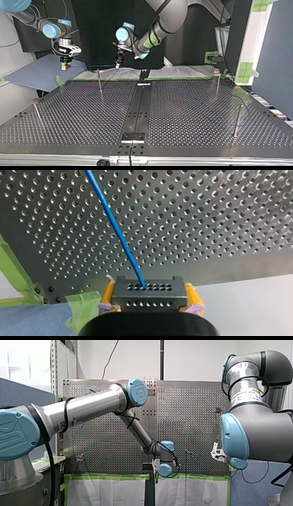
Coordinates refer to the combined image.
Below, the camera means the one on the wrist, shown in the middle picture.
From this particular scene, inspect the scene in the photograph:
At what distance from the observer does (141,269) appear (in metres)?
0.381

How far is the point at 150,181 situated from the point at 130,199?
1.50 inches

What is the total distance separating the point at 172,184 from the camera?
0.288 meters

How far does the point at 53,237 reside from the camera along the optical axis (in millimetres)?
340

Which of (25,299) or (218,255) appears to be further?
(25,299)

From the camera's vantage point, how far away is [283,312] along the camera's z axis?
1.742 feet

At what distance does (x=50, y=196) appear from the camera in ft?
0.983

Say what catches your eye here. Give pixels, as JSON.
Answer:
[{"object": "cable", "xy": [118, 229]}, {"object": "grey connector block", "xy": [148, 294]}]

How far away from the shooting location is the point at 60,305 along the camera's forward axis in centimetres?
50.4

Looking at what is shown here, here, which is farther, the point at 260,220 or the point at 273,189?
the point at 260,220

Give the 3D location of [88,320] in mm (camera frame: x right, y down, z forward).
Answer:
(-120, 124, 421)

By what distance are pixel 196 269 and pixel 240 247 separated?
81mm

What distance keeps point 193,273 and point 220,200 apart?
5.50 inches

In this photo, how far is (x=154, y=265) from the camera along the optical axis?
0.374 metres

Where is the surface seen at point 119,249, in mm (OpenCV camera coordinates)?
(-47, -17, 353)

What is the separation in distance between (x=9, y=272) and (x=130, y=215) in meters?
0.254

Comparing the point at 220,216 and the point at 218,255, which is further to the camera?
the point at 218,255

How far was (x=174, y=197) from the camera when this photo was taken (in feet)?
0.982
